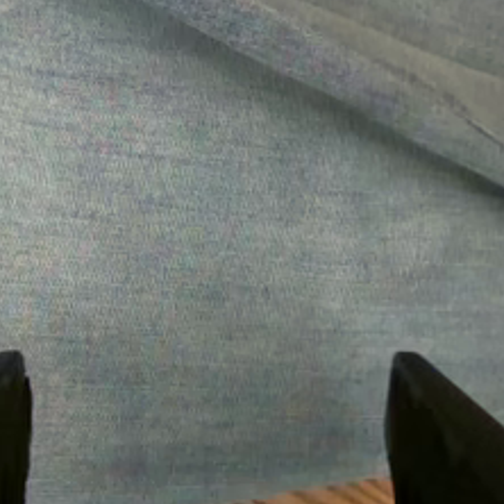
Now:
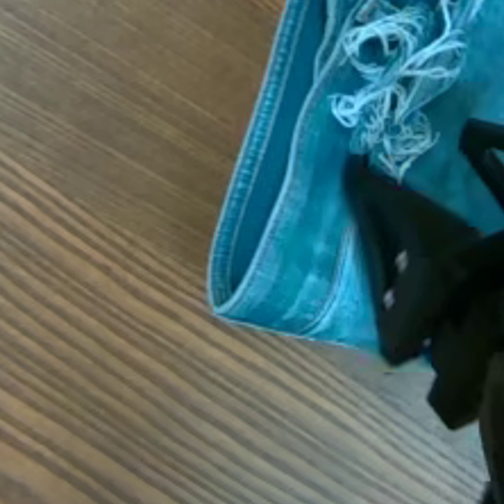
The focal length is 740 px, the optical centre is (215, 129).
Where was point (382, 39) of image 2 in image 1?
moved
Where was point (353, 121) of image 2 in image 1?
moved
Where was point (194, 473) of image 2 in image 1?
out of view
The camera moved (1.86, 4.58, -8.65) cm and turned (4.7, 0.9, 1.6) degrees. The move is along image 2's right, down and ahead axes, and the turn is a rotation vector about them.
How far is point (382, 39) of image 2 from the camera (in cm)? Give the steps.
Same point in image 1: it moved, so can't triangulate
Depth ≈ 29.7 cm
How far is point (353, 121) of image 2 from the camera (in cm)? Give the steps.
Same point in image 1: it moved, so can't triangulate
Depth ≈ 30.2 cm
